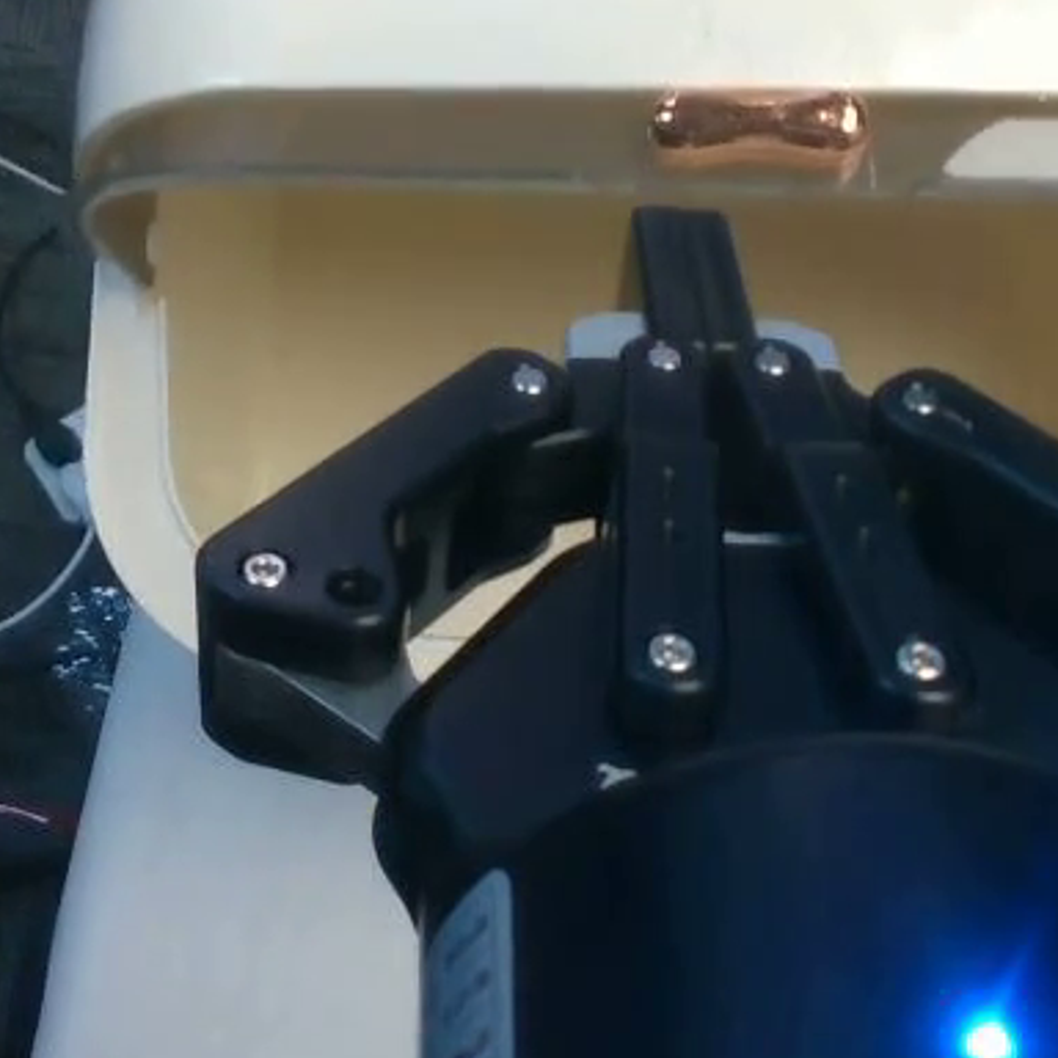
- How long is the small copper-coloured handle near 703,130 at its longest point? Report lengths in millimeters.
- Best guess, 44 millimeters.
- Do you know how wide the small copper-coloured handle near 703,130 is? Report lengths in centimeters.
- My estimate is 1.5 centimeters.
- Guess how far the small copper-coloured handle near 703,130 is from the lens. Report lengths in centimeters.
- Roughly 34.1 centimeters from the viewpoint.
